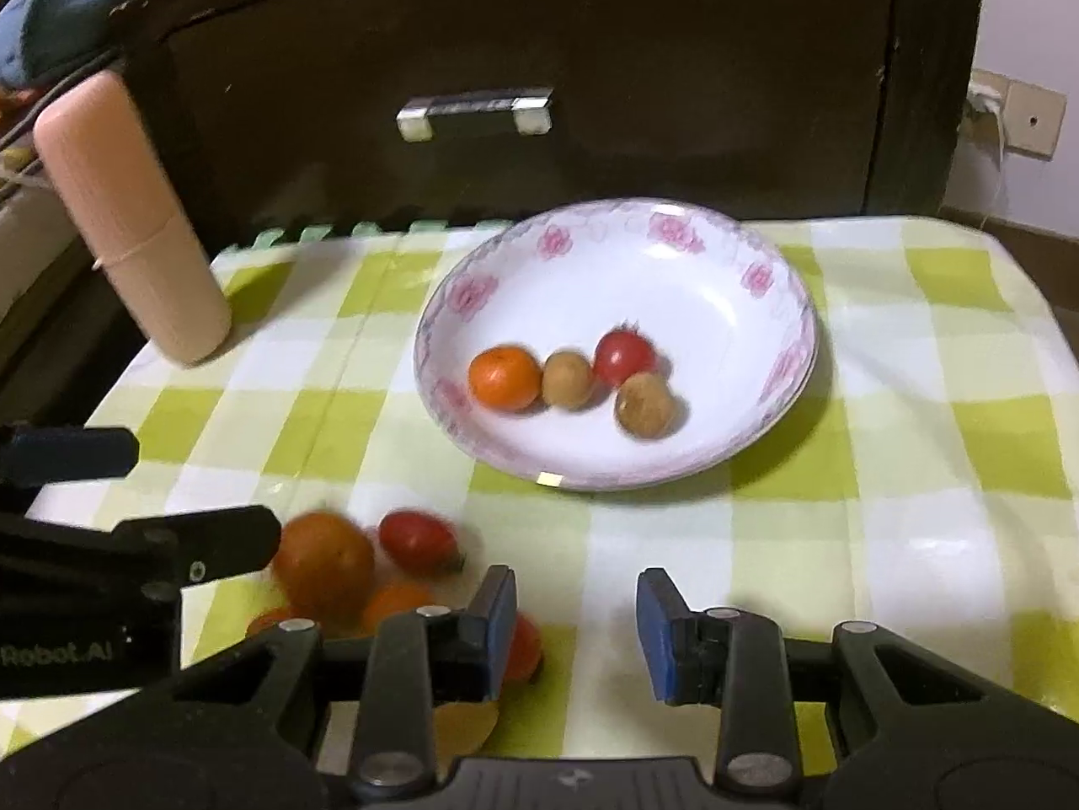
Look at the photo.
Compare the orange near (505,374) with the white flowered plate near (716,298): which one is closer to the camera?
the orange
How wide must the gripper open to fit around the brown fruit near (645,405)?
26 millimeters
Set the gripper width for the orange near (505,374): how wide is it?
33 millimeters
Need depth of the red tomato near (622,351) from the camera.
271 millimeters
